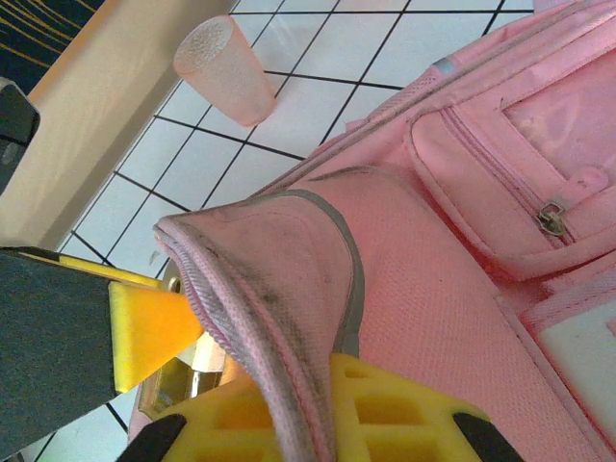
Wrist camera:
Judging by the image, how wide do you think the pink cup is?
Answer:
6.6 centimetres
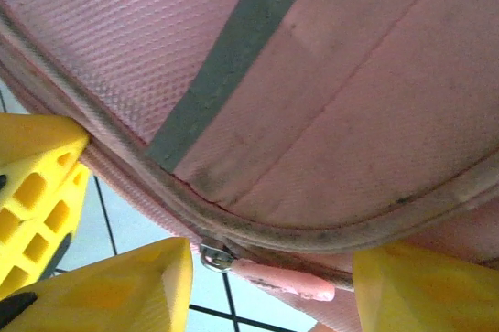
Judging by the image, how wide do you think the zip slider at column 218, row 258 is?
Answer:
1.1 centimetres
